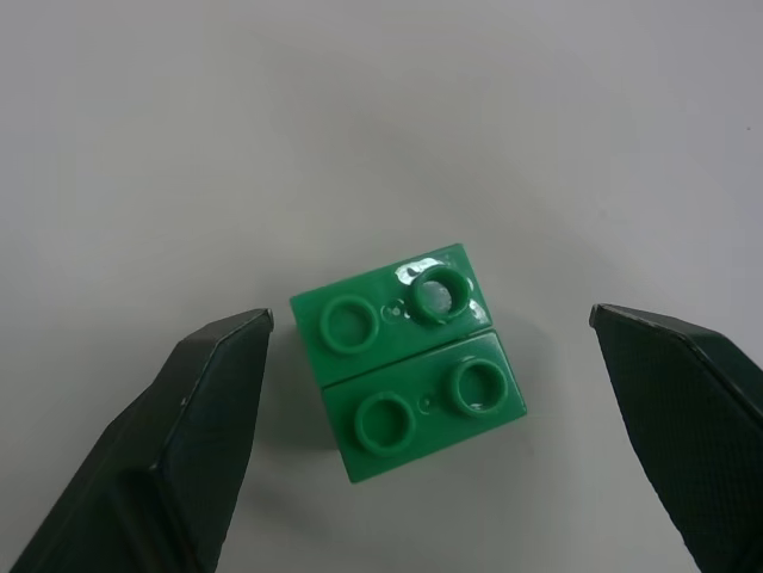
the bumpy green brick at (405, 358) real-world length: 4 centimetres
width of the bumpy green brick at (405, 358): 2 centimetres
the bumpy green brick at (405, 358) depth from viewpoint: 9 centimetres
